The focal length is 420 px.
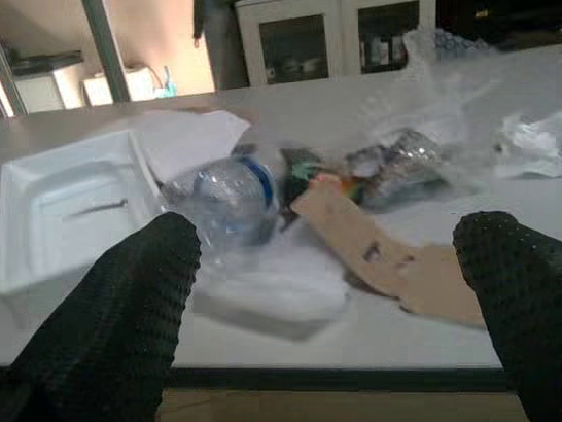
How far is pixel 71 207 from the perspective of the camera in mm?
321

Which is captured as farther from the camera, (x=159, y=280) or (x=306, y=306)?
(x=306, y=306)

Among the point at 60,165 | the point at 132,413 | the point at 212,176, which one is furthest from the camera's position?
the point at 60,165

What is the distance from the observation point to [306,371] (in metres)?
0.187

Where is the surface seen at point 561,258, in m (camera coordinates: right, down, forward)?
(0.048, 0.008, 0.069)

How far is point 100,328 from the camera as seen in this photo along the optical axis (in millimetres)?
62

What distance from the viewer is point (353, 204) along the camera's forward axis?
0.867 ft

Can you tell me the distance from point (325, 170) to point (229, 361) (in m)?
0.151

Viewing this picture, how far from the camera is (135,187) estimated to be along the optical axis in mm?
318

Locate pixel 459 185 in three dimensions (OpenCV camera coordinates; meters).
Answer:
(0.132, -0.019, 0.303)

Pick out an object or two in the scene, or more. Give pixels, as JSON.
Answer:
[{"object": "clear plastic bottle", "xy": [225, 199]}]

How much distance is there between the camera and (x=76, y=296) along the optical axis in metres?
0.068

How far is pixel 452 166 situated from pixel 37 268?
0.948 feet

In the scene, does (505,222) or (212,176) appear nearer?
(505,222)

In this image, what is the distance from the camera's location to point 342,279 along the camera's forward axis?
22.6cm

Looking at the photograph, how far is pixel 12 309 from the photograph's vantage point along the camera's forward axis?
23.8 cm

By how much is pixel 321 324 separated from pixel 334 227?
6.0cm
